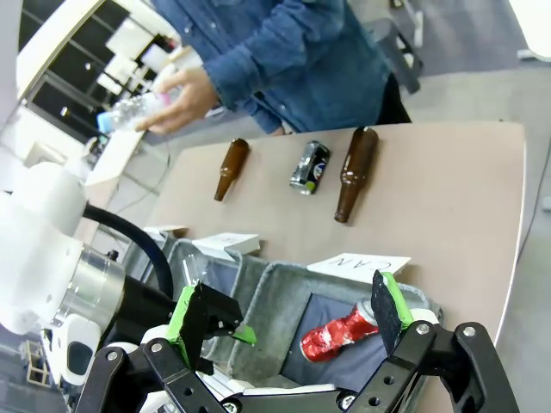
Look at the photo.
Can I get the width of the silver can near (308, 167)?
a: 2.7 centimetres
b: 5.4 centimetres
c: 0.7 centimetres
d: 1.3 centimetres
b
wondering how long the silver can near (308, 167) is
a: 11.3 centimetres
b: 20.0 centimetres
a
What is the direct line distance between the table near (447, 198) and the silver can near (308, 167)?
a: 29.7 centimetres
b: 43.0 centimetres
a
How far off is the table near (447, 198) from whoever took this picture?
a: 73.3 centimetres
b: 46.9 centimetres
b
